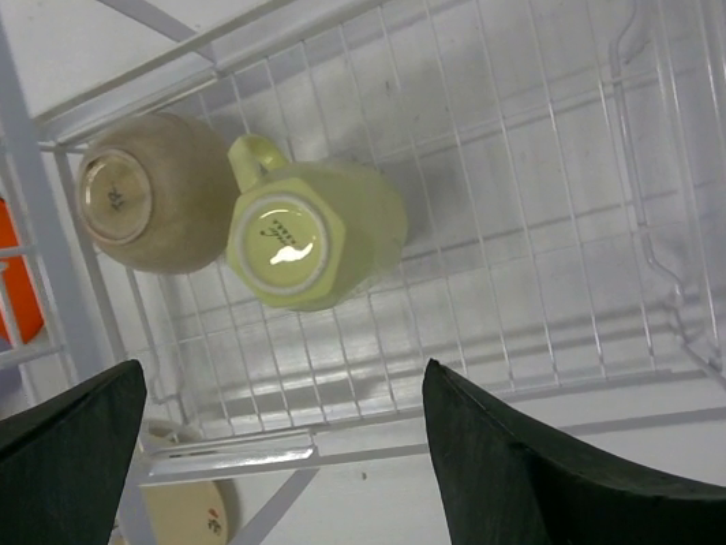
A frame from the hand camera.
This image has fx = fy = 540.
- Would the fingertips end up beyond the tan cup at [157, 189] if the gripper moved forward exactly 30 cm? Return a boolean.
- True
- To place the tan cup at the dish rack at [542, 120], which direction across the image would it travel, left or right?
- Right
